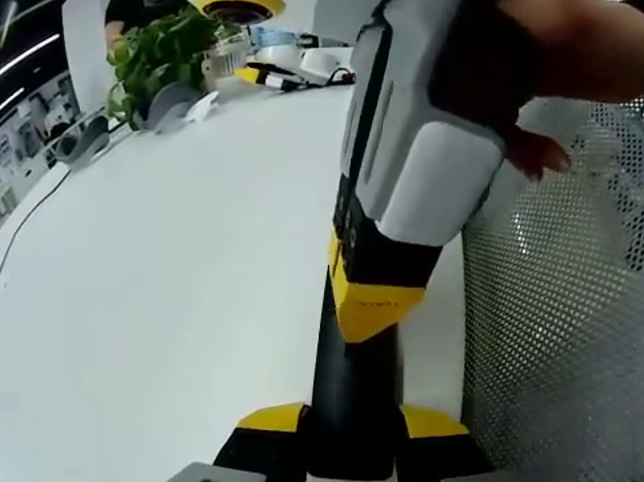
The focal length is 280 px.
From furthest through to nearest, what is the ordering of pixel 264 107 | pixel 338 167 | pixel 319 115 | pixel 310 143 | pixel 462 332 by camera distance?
1. pixel 264 107
2. pixel 319 115
3. pixel 310 143
4. pixel 338 167
5. pixel 462 332

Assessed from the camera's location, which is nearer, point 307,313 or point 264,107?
point 307,313

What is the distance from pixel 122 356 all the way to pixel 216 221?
0.436 ft

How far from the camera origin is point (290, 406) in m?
0.093

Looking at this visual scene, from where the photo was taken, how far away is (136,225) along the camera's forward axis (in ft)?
0.800

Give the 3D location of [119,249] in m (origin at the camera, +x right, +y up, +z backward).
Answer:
(-0.198, -0.003, -0.222)

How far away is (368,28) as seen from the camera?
80 millimetres

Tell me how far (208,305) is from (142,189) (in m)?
0.226

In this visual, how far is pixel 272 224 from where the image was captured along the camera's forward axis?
0.717ft

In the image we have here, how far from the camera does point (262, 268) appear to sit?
0.615ft

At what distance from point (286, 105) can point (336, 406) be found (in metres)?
0.453

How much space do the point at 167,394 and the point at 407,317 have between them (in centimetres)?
14.8

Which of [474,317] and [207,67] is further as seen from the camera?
[207,67]

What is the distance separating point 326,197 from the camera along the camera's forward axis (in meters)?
0.237

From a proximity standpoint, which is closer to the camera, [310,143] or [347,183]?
[347,183]

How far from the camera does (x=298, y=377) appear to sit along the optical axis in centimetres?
13.2

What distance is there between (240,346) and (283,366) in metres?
0.028

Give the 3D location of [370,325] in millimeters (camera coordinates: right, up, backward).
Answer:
(17, -30, -95)

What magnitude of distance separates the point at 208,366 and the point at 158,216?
0.177m

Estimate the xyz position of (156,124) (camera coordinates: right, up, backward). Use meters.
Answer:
(-0.316, 0.224, -0.433)

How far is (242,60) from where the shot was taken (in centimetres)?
50.7

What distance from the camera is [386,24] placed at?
0.231ft

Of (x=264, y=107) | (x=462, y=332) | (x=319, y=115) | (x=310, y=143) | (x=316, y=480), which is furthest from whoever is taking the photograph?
(x=264, y=107)
